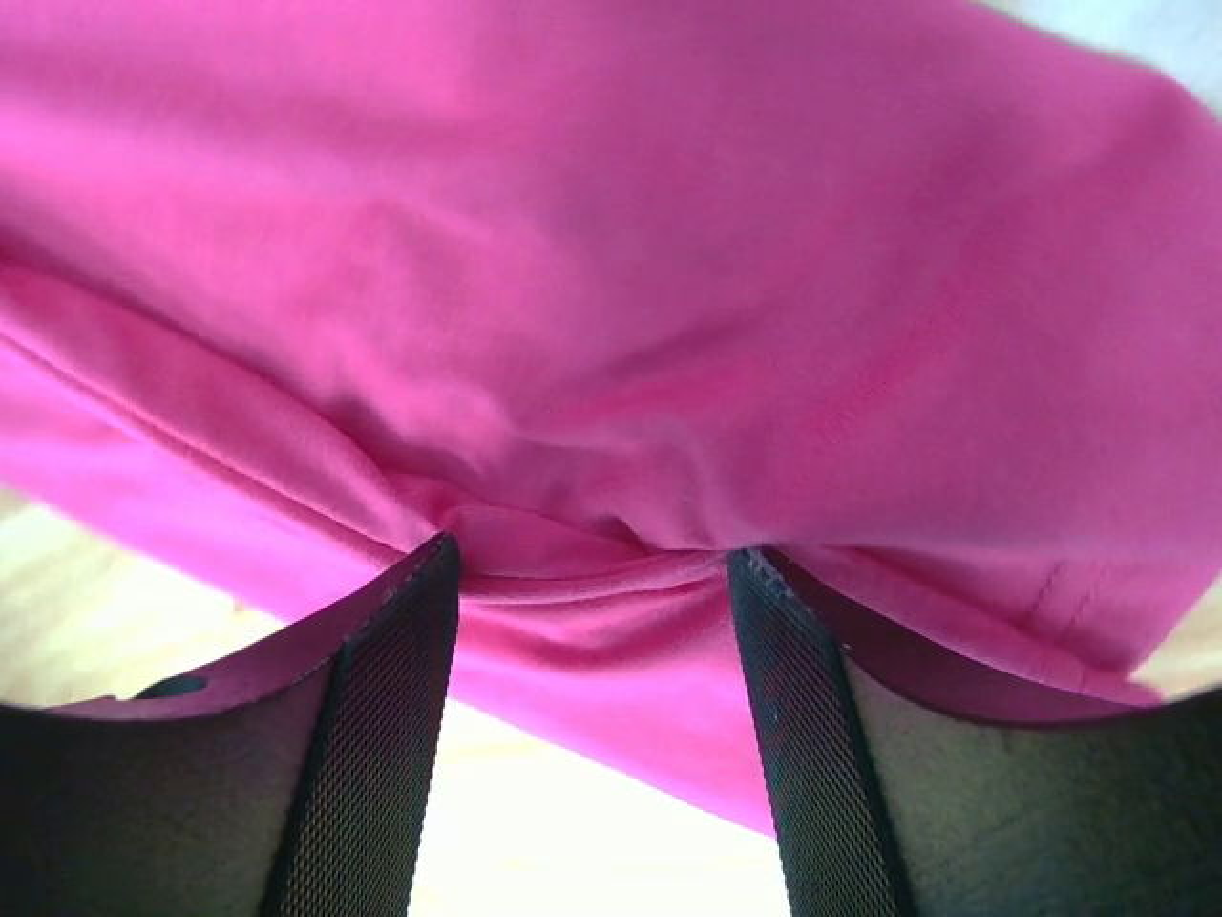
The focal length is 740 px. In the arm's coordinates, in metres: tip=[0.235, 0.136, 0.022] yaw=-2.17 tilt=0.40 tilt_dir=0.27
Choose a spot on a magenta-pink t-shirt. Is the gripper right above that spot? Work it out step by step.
Magenta-pink t-shirt: at (608, 291)
Going straight down, the gripper lands at: (597, 556)
Offset right in the image ≈ 0.000 m
Offset up in the image ≈ 0.055 m
Image right, in the arm's axes = (cos(yaw), sin(yaw)) = (cos(-2.17), sin(-2.17)) = (-0.564, -0.826)
Image up, in the arm's axes = (-sin(yaw), cos(yaw)) = (0.826, -0.564)
Move = offset right × image right + offset up × image up = 0.000 × (-0.564, -0.826) + 0.055 × (0.826, -0.564) = (0.045, -0.031) m
Goal = tip + move = (0.235, 0.136) + (0.045, -0.031) = (0.280, 0.105) m
Distance to move = √(0.045² + (-0.031)²) = 0.055 m
Lined up (within 0.02 m)? 0.055 ≥ 0.02, so no
